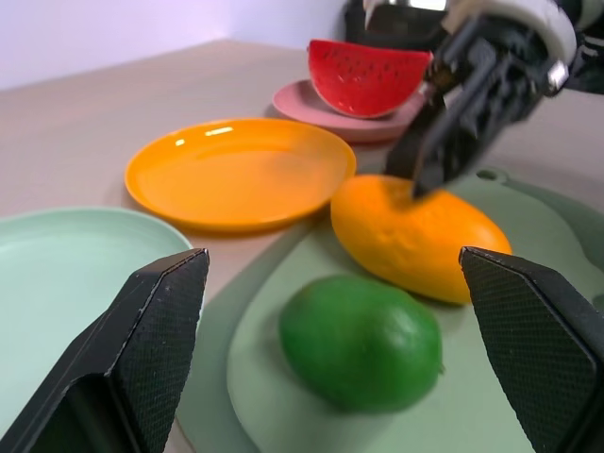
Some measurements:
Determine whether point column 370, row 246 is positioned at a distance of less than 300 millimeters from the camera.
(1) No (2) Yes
2
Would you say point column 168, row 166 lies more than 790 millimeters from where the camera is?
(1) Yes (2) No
2
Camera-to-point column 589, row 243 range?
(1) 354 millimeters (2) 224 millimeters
2
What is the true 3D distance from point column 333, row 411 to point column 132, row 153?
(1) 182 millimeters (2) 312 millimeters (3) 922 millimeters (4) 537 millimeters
2
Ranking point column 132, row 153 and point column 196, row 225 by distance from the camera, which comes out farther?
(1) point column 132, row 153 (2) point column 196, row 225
1
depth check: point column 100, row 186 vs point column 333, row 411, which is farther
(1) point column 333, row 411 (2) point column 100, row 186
2
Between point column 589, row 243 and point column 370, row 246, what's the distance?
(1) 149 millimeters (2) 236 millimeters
1
